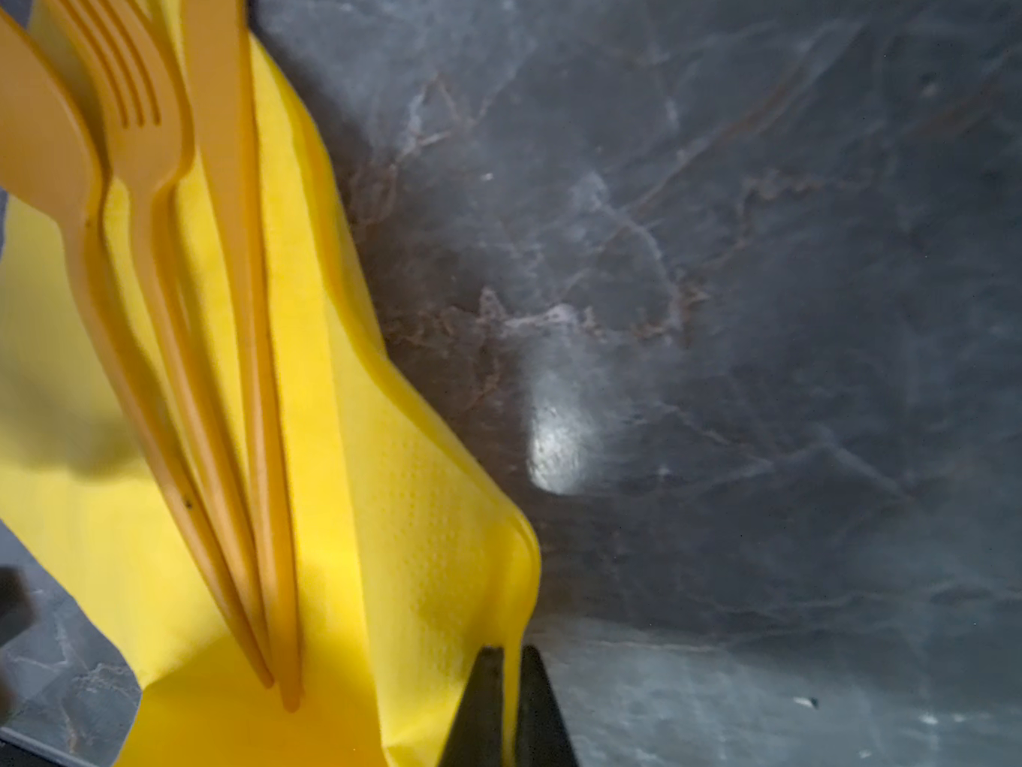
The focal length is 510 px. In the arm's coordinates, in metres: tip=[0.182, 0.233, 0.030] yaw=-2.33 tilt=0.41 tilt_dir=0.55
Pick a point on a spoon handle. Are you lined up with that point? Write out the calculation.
Spoon handle: pixel (90, 273)
Going straight down, the gripper lands at: (535, 600)
Gap right in the image ≈ -0.109 m
Gap up in the image ≈ 0.062 m
Image right, in the arm's axes = (cos(yaw), sin(yaw)) = (cos(-2.33), sin(-2.33)) = (-0.688, -0.725)
Image up, in the arm's axes = (-sin(yaw), cos(yaw)) = (0.725, -0.688)
Move = gap right · image right + gap up · image up = -0.109 · (-0.688, -0.725) + 0.062 · (0.725, -0.688) = (0.120, 0.036) m
New position = tip + move = (0.182, 0.233) + (0.120, 0.036) = (0.302, 0.269) m
Length of the move = √(0.120² + 0.036²) = 0.125 m
Lined up (within 0.02 m)? 0.125 ≥ 0.02, so no
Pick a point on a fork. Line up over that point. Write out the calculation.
Fork: pixel (131, 66)
Going straight down, the gripper lands at: (535, 600)
Gap right in the image ≈ -0.079 m
Gap up in the image ≈ 0.100 m
Image right, in the arm's axes = (cos(yaw), sin(yaw)) = (cos(-2.33), sin(-2.33)) = (-0.688, -0.725)
Image up, in the arm's axes = (-sin(yaw), cos(yaw)) = (0.725, -0.688)
Move = gap right · image right + gap up · image up = -0.079 · (-0.688, -0.725) + 0.100 · (0.725, -0.688) = (0.127, -0.012) m
New position = tip + move = (0.182, 0.233) + (0.127, -0.012) = (0.309, 0.221) m
Length of the move = √(0.127² + (-0.012)²) = 0.128 m
Already lined up (within 0.02 m)? 0.128 ≥ 0.02, so no
